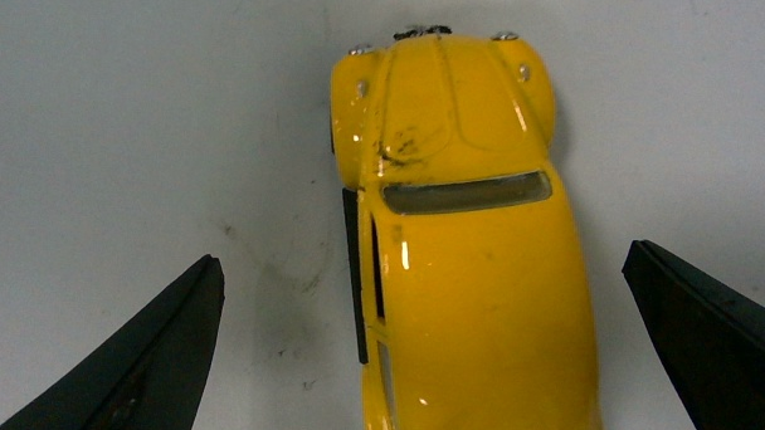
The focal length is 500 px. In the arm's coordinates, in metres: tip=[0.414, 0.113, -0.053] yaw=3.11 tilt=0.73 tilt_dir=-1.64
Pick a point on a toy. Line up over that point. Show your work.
Toy: pixel (472, 307)
Spot straight below the gripper: (402, 259)
Error right in the picture: about 0.010 m
Error up in the picture: about -0.008 m
Picture right, in the arm's axes = (cos(yaw), sin(yaw)) = (cos(3.11), sin(3.11)) = (-1.000, 0.032)
Picture up, in the arm's axes = (-sin(yaw), cos(yaw)) = (-0.032, -1.000)
Move = error right * picture right + error up * picture up = 0.010 * (-1.000, 0.032) + (-0.008) * (-0.032, -1.000) = (-0.010, 0.008) m
Target = tip + move = (0.414, 0.113) + (-0.010, 0.008) = (0.404, 0.121) m
Distance to move = sqrt((-0.010)^2 + 0.008^2) = 0.013 m
Lined up to begin with (within 0.02 m)? 0.013 < 0.02, so yes
